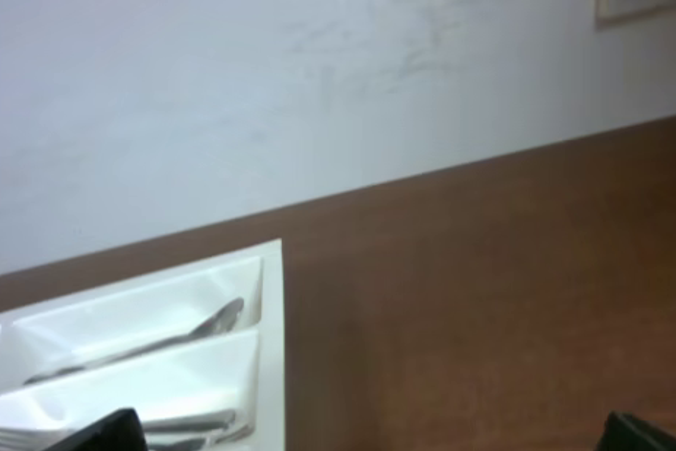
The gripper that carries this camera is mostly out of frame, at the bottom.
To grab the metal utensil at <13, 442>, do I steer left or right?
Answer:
left
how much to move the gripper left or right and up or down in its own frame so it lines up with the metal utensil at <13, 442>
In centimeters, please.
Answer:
left 27.8; down 20.8
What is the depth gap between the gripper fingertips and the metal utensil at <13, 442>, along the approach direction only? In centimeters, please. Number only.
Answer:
19.8
